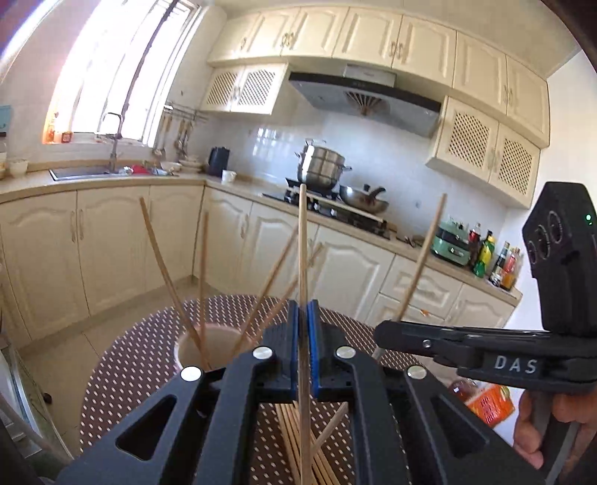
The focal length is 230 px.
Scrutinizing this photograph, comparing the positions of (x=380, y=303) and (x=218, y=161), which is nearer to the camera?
(x=380, y=303)

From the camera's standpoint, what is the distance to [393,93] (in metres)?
0.935

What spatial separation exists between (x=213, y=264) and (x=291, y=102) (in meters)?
1.359

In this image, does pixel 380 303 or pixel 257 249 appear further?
pixel 257 249

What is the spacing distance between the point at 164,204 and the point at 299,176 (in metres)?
0.829

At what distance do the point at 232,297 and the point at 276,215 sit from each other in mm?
829

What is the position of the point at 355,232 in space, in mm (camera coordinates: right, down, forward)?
(268, -86, 1094)

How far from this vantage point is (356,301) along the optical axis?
116.2cm

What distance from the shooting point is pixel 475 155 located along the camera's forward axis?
97.3 cm

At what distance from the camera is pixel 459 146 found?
0.999m

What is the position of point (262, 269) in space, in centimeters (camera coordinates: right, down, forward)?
(-21.9, 11.0, 132.6)

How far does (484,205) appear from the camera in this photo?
125.7 cm

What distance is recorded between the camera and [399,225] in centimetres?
152.4

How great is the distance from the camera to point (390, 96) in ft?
3.110

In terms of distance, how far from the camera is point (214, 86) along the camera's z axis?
4.958ft

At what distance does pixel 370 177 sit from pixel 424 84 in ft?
2.576

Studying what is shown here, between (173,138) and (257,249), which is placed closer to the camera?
(257,249)

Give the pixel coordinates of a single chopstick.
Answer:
(303, 239)
